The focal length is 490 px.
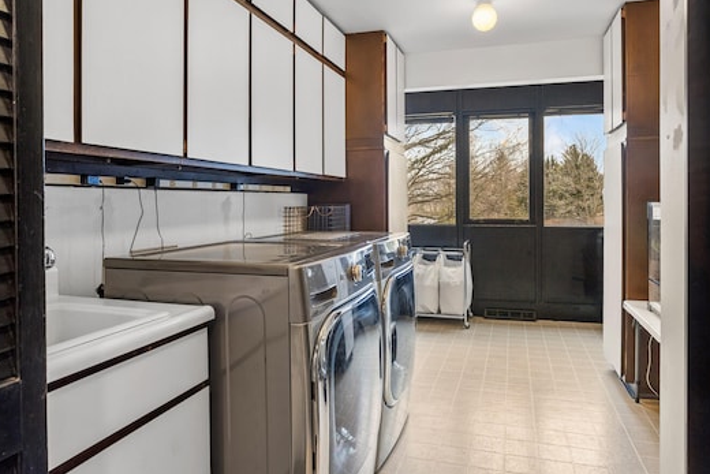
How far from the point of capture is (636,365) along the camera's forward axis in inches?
117

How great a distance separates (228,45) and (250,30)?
23 cm

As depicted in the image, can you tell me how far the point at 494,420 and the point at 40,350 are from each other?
8.15 ft

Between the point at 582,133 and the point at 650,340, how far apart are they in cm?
264

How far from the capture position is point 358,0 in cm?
308

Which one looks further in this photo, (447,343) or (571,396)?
(447,343)

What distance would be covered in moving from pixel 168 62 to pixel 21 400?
1.38 metres

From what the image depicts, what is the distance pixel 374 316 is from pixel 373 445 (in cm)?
55

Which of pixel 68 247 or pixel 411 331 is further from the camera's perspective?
pixel 411 331

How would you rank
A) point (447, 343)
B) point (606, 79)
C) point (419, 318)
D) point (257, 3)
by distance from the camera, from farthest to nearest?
point (419, 318) → point (447, 343) → point (606, 79) → point (257, 3)

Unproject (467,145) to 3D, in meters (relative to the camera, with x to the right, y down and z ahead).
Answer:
(1.23, -1.00, 5.28)

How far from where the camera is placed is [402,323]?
259 centimetres

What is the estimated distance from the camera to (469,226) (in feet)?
17.5

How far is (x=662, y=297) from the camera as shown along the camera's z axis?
1.56m

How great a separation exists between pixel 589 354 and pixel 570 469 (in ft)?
6.11

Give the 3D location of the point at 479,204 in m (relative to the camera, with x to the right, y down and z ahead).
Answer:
(1.36, -0.36, 5.29)

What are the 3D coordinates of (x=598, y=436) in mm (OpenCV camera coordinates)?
(1273, 1038, 2549)

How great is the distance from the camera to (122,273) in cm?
177

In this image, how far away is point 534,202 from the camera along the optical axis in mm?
5100

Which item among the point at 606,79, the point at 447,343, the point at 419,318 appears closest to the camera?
the point at 606,79

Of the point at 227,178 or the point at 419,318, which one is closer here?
the point at 227,178

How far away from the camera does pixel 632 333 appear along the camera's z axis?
3.13 m

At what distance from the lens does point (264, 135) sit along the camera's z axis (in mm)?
2506
